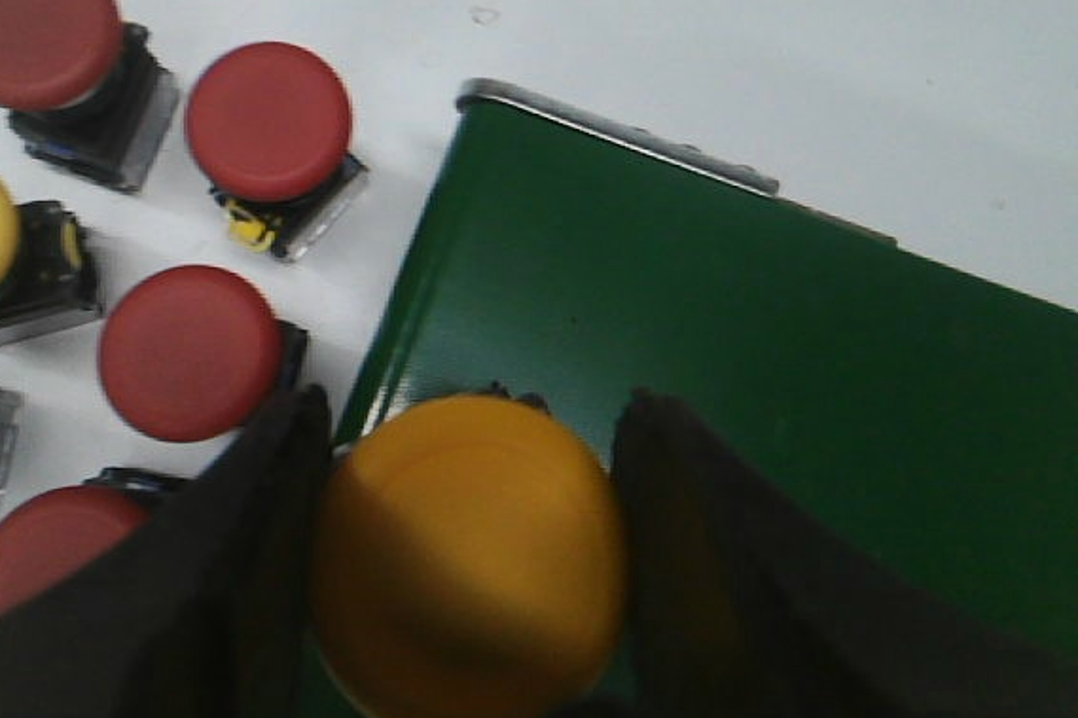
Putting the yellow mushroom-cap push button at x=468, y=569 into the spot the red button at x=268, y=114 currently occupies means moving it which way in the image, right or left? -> Left.
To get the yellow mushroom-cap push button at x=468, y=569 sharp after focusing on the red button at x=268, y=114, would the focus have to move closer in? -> Yes.
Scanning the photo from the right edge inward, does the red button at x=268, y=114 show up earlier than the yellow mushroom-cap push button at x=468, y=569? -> No.
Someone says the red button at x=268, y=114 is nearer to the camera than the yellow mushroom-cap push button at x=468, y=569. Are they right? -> No.
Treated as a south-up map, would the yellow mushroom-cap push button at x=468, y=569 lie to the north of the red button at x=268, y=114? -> Yes.
